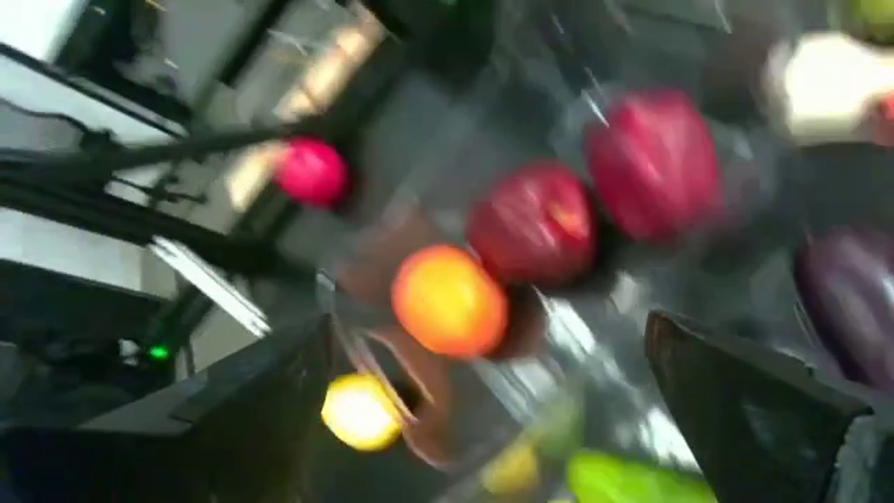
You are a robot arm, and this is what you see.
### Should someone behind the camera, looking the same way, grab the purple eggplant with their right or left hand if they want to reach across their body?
left

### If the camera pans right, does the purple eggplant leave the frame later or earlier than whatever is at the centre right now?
later

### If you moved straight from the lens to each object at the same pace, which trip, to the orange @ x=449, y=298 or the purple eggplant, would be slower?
the orange

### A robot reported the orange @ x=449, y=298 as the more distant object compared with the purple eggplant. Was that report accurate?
yes

